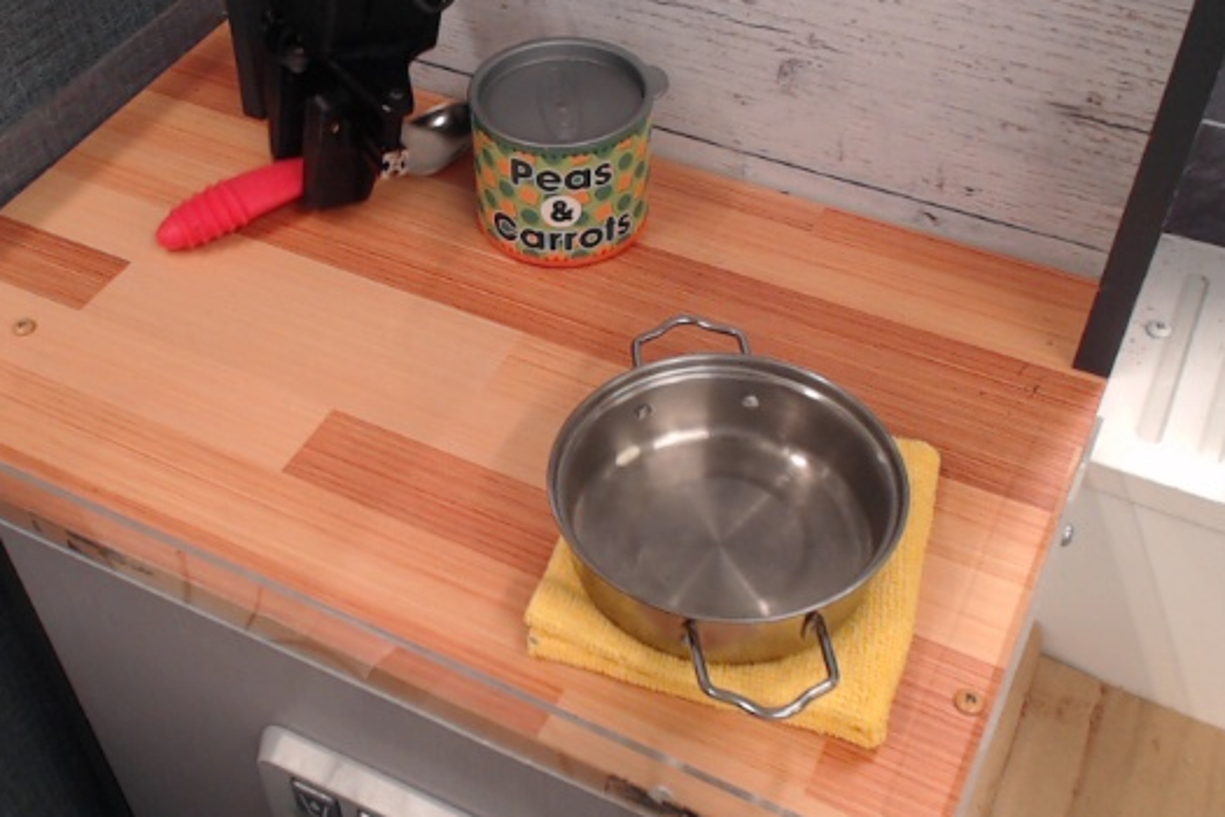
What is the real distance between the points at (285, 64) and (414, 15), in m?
0.05
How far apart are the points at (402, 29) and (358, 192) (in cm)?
6.6
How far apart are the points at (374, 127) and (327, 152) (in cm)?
2.1
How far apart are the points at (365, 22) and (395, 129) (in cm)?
4.1
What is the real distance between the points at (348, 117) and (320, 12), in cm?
3.7
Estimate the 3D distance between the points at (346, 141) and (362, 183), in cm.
3.3
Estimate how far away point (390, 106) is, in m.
0.48
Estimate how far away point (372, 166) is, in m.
0.53
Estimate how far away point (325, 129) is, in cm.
50.2
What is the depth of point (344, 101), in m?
0.50
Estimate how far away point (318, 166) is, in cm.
51.5
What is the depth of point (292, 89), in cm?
53.3
